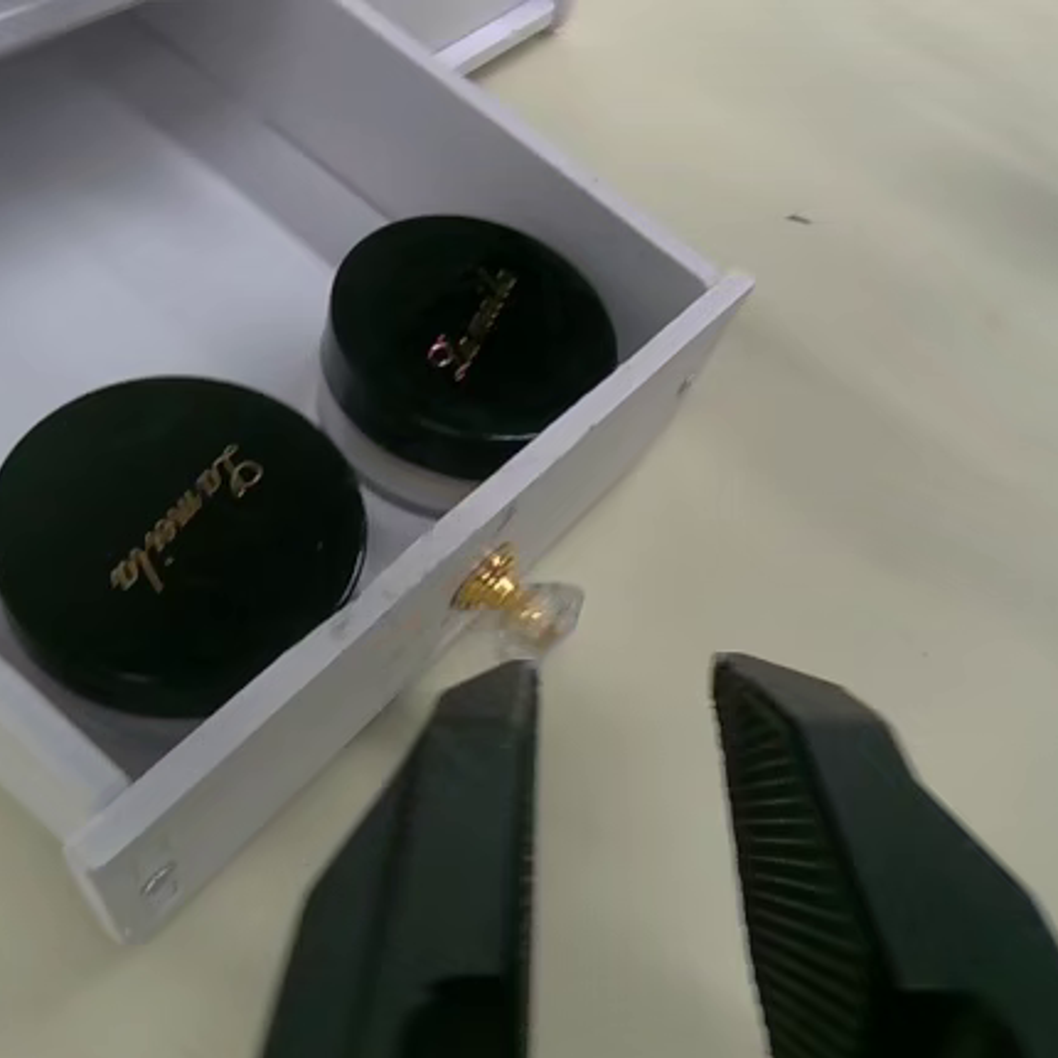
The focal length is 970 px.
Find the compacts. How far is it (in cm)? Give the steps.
Pixel: (313, 453)
Opposite edges: (30, 646), (306, 419)
Size in the image = √((306 - 30)² + (646 - 419)²) = 357 px
Actual size ≈ 5.2 cm
Depth = focal length × actual size / size in the image = 970 × 5.2 / 357 = 14.1 cm
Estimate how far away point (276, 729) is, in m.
0.123
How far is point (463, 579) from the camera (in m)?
0.147
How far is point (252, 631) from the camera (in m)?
0.135
